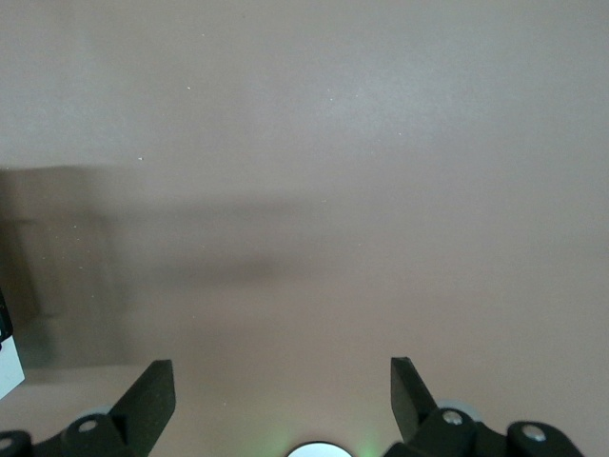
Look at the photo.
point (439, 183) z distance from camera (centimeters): 57
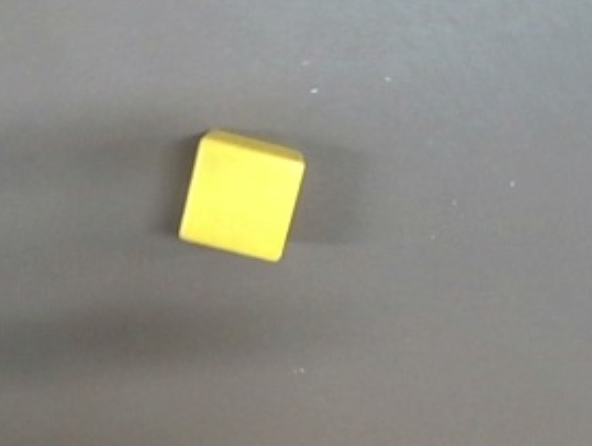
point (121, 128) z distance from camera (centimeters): 43
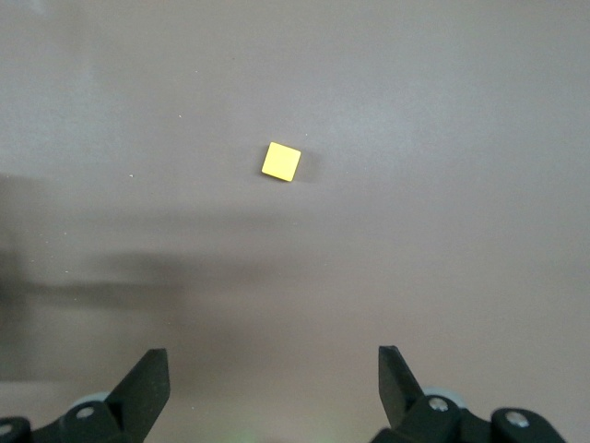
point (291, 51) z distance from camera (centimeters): 58
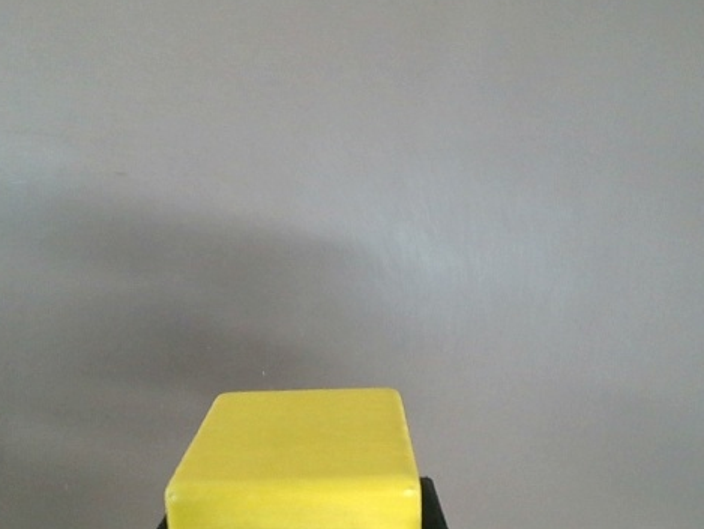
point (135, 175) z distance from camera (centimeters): 38
